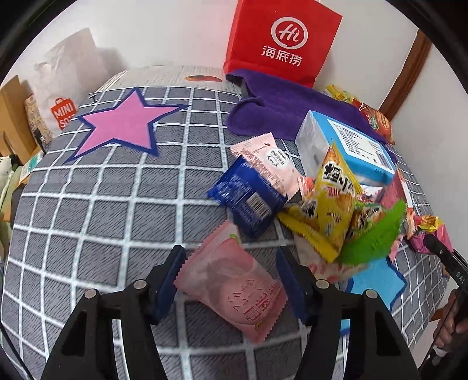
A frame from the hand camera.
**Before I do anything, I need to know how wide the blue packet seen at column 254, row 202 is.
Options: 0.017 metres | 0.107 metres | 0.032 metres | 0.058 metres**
0.058 metres

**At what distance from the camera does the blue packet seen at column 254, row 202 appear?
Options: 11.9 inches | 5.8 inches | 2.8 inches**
5.8 inches

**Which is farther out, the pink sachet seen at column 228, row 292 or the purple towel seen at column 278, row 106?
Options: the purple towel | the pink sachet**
the purple towel

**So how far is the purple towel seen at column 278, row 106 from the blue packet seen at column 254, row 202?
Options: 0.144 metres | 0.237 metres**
0.237 metres

